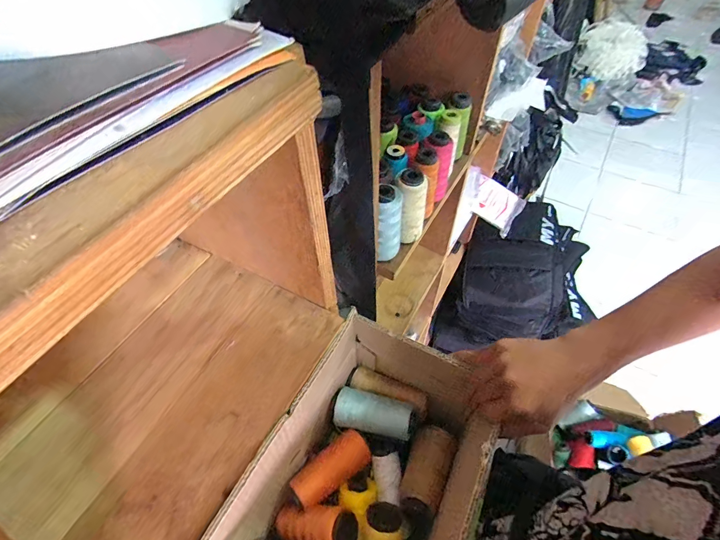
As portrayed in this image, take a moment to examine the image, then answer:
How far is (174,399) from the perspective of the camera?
384 millimetres

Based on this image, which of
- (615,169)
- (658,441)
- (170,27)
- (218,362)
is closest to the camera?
(170,27)

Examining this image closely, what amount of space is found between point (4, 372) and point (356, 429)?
437mm

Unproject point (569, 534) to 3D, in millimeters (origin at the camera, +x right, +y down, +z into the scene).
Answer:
(152, 192, 268)

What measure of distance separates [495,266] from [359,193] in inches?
35.92

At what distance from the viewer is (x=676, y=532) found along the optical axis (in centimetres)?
19.2

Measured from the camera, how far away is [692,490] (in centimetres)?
19.8

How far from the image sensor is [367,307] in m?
0.53

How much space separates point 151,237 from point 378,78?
0.797 feet

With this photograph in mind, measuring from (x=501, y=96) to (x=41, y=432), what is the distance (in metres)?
0.88

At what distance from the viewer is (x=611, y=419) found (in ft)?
3.48

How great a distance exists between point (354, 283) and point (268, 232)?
16.6cm

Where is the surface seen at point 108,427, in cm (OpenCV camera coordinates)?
(-25.1, 15.6, 36.8)

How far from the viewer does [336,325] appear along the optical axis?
17.16 inches

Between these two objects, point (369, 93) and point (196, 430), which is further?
point (196, 430)

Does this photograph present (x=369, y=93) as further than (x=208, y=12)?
Yes

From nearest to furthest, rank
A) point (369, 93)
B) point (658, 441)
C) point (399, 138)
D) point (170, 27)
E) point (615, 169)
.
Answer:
point (170, 27) < point (369, 93) < point (399, 138) < point (658, 441) < point (615, 169)

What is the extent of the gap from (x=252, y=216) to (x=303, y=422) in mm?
291

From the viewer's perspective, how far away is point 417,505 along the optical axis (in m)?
0.43

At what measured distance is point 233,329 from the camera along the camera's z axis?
0.43 m

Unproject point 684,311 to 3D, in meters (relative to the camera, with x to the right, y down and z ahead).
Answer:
(0.297, 0.038, 0.338)

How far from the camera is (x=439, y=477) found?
0.45 metres

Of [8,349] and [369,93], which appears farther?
[369,93]
